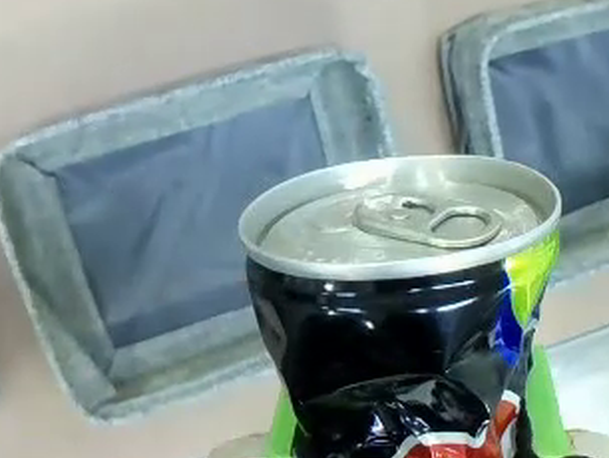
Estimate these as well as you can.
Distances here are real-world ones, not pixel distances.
* **the point at 202,439 distance from the point at 446,357:** 0.557 metres.
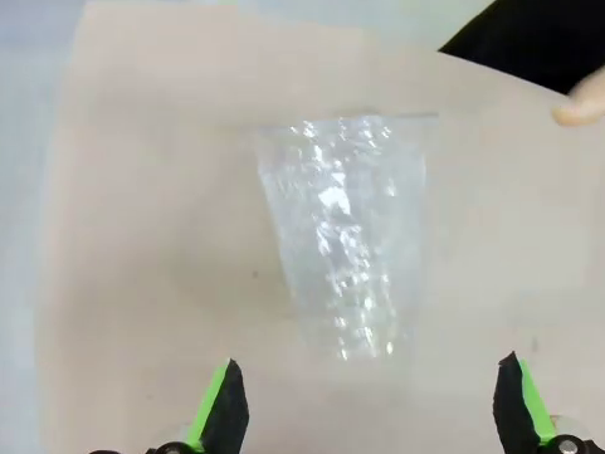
* **the point at 282,230 distance from the point at 250,354:** 0.072 metres.
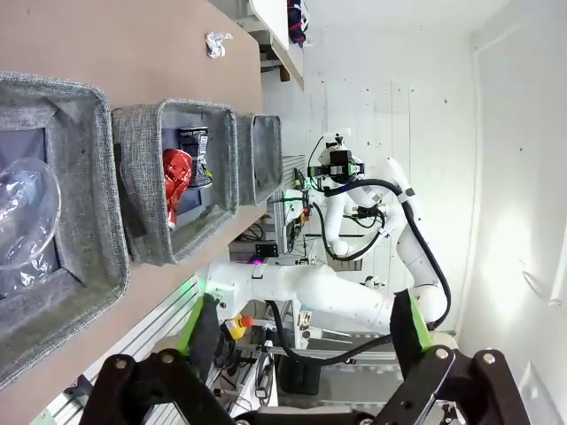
* **the point at 373,391 distance from the point at 144,224:** 3.318 metres.
